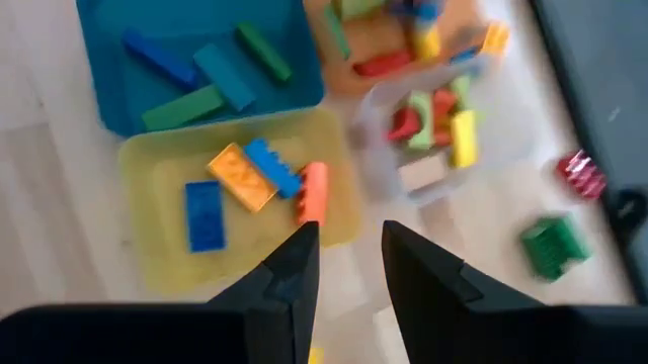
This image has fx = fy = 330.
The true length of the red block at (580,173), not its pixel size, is 0.073 m.
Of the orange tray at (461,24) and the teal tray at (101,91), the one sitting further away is the orange tray.
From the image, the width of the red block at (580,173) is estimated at 0.049 m.
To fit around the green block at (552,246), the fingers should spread 0.063 m.
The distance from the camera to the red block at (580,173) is 0.454 m.
